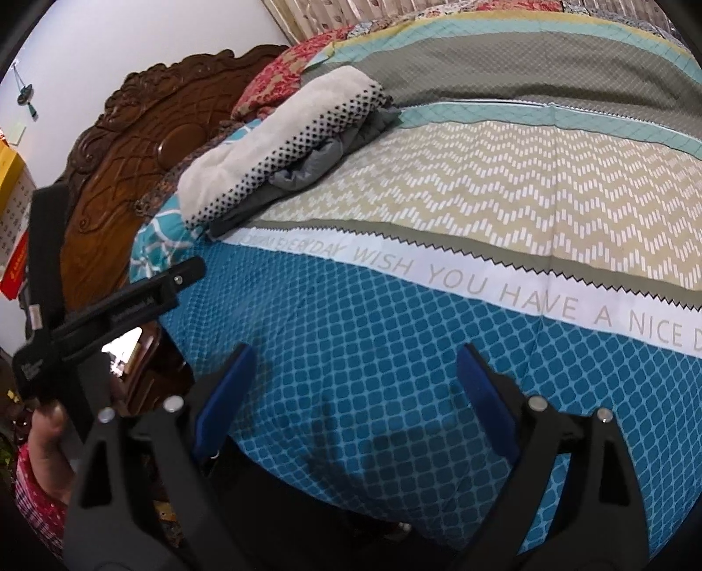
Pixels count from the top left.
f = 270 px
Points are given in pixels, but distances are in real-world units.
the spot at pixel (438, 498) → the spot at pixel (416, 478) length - 18 mm
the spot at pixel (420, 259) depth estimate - 231 mm
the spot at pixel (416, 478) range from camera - 122 mm
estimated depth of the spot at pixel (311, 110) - 362 mm
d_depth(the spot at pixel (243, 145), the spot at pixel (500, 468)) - 285 mm
